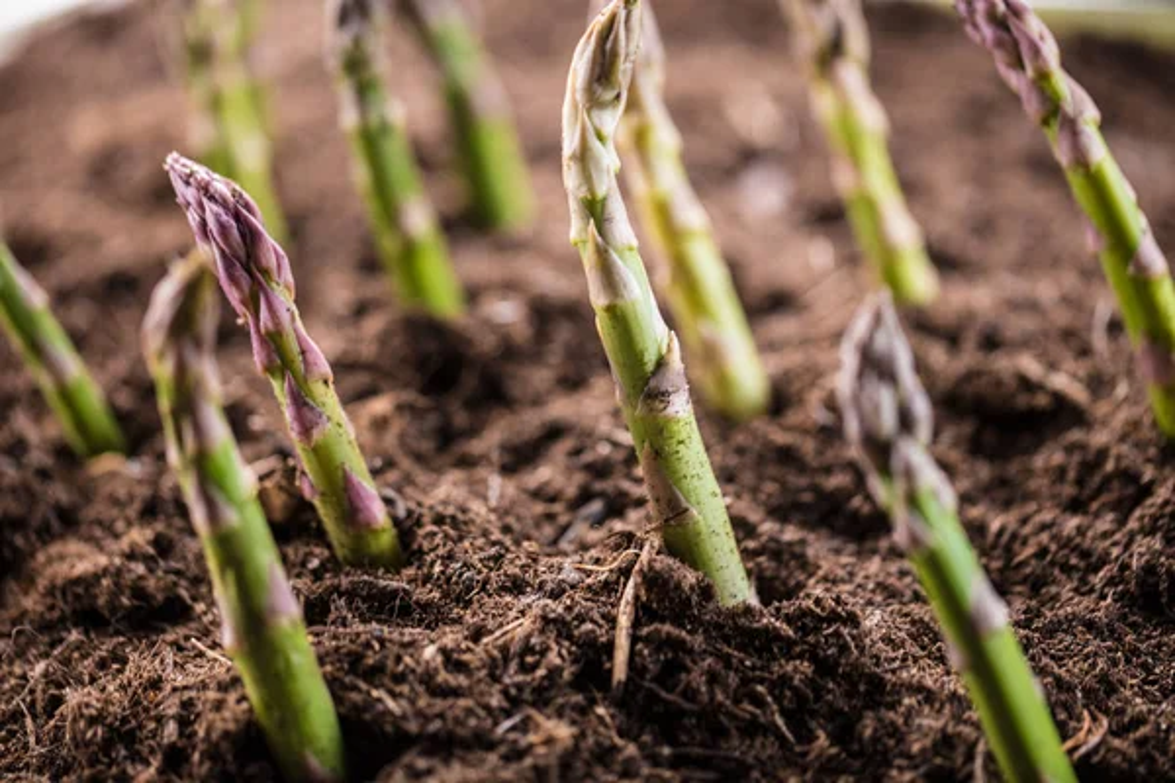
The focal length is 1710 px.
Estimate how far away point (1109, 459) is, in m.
0.42
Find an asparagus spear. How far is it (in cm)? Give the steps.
Pixel: (288, 365)
Opposite edges: (175, 153), (382, 564)
Apparent size = sqrt((382 - 175)^2 + (564 - 153)^2) = 460 px
True size: about 10.0 cm
Distance from the camera = focal length * true size / apparent size = 1710 * 10.0 / 460 = 37.2 cm
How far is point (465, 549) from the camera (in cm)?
39.6
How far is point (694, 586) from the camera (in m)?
0.37
